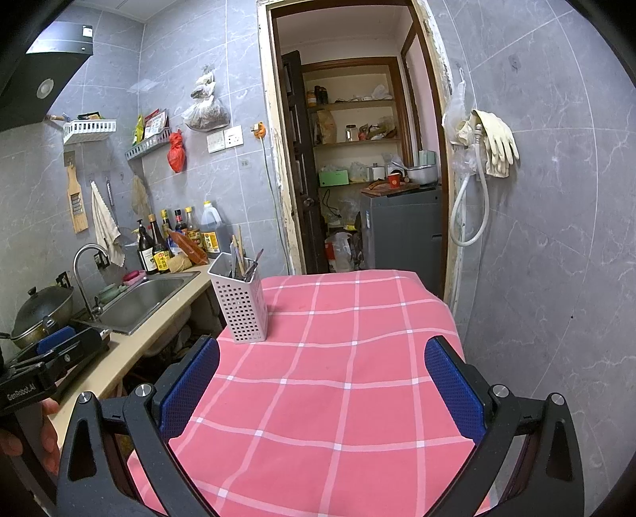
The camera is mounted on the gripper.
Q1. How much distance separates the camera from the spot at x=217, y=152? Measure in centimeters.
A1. 91.0 cm.

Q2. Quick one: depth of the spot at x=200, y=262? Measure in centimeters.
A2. 94.3 cm.

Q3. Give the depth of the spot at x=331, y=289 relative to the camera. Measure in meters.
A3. 0.613 m.

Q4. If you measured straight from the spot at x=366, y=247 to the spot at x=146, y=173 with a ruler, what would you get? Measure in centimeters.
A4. 145.5 cm.

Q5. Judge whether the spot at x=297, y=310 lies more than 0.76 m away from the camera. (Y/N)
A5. N.

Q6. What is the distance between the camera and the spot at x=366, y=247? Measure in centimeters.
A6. 165.9 cm.

